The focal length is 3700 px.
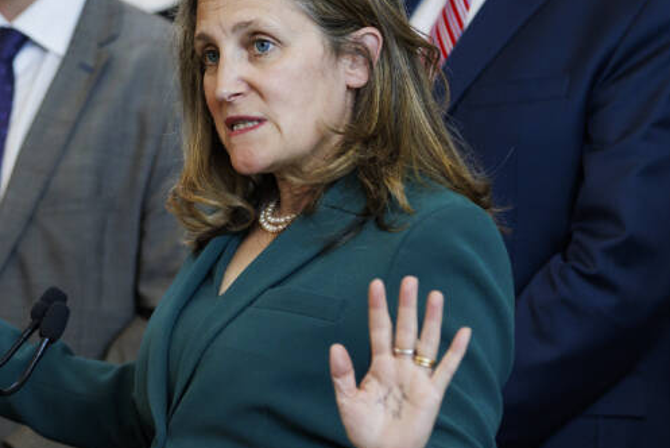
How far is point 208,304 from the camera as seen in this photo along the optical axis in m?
4.07

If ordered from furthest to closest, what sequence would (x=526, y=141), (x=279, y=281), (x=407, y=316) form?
1. (x=526, y=141)
2. (x=279, y=281)
3. (x=407, y=316)

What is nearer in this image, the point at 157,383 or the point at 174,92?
the point at 157,383

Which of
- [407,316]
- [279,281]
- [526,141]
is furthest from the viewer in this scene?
[526,141]

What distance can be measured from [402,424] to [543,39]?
209 cm

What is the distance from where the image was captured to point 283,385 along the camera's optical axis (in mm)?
3813

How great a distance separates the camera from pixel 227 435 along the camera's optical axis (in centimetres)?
387

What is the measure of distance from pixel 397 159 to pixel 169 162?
6.09ft

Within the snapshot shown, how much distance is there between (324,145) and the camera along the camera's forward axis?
4.08 meters

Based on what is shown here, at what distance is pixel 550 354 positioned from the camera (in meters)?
4.91

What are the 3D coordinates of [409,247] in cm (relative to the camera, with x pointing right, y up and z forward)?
(8, -2, 383)

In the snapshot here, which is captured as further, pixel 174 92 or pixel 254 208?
pixel 174 92

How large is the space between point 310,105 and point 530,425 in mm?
1057

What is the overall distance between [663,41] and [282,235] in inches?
52.0

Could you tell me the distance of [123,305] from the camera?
5.78 meters

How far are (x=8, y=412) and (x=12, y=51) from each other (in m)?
1.74

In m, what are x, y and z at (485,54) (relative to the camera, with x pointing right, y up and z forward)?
(0.22, 0.24, 5.33)

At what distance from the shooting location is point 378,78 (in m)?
4.09

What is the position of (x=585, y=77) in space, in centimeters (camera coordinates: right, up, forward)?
(35, 21, 520)

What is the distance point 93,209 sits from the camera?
19.1 ft

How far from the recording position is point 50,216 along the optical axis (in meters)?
5.80

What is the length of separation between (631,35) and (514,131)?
0.21 meters

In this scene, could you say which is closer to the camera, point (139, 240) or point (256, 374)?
point (256, 374)
